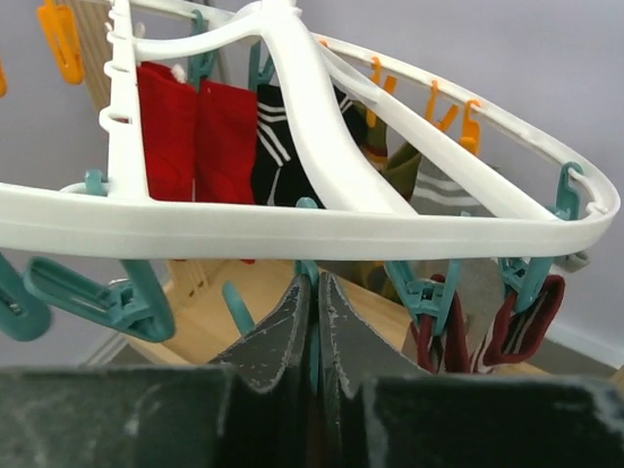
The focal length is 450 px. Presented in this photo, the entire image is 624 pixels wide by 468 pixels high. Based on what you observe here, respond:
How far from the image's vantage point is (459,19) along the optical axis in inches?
18.24

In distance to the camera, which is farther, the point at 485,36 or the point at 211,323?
the point at 211,323

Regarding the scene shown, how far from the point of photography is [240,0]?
0.60m

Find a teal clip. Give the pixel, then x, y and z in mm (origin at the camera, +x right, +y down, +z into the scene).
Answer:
[310,277], at (0, 13, 138)

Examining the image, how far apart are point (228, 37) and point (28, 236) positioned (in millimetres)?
186

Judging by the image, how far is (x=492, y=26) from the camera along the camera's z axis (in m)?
0.45

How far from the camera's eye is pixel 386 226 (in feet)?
0.47

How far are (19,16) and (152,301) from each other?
474mm

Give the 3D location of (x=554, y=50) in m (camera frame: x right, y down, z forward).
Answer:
(0.244, -0.185, 0.430)

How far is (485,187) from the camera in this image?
0.722 ft

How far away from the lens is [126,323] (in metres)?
0.15

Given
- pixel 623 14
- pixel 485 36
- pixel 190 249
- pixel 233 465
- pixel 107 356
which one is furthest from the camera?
pixel 107 356

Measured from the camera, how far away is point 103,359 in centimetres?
66.1

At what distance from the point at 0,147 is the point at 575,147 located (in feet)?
2.09

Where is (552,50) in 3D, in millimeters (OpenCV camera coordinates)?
(242, -185, 431)

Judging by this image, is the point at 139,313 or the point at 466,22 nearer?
the point at 139,313

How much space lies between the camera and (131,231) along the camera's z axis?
113mm
